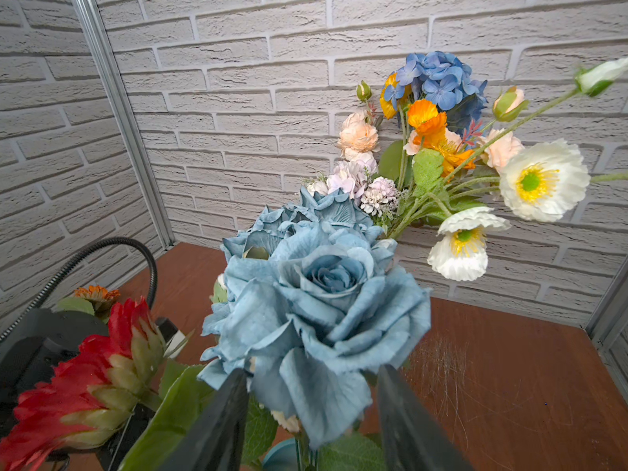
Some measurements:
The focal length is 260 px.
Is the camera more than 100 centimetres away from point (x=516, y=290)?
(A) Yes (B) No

B

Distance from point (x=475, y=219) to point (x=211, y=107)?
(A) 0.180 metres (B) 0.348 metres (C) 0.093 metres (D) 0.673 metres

D

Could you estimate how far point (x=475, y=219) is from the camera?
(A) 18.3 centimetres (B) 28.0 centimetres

A

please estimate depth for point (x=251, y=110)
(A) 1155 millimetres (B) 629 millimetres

B

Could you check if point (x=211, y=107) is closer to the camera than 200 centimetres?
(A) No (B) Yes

B

